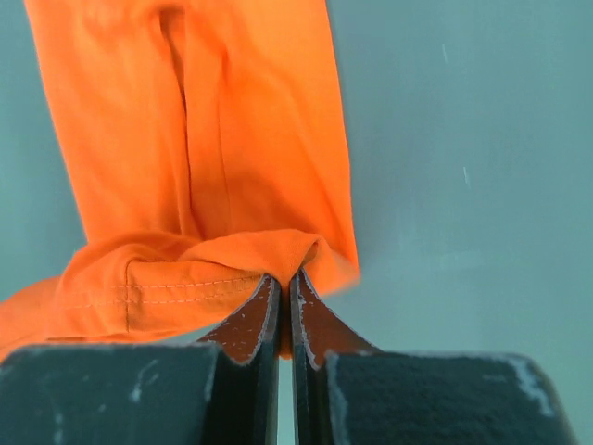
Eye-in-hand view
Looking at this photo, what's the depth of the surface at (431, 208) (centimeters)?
Roughly 25.8 centimeters from the viewpoint.
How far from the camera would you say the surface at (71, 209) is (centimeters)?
The surface at (71, 209) sits about 28.5 centimeters away.
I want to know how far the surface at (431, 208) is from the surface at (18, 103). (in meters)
~0.323 meters
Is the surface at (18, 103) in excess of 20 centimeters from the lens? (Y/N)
Y
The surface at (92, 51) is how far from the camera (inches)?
Approximately 10.1 inches.
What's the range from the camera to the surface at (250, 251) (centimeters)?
It's roughly 14.7 centimeters from the lens.
